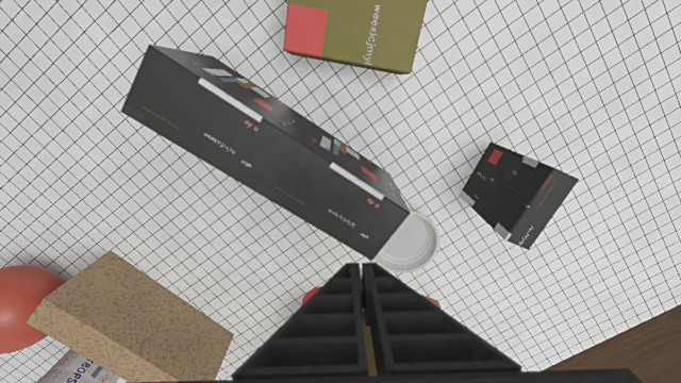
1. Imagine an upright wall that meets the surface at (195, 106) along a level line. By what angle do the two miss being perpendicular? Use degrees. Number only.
0
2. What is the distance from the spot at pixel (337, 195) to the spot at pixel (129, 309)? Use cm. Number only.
20.1
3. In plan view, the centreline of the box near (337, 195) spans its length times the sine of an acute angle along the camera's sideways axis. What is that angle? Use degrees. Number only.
57
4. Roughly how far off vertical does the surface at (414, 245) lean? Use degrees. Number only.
89
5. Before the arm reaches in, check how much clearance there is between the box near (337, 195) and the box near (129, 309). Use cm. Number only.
15.1
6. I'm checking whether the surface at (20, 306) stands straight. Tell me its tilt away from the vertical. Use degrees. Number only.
28
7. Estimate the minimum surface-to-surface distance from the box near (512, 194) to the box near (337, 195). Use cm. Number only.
5.9
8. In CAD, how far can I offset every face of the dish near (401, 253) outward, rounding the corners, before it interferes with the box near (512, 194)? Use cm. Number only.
2.8
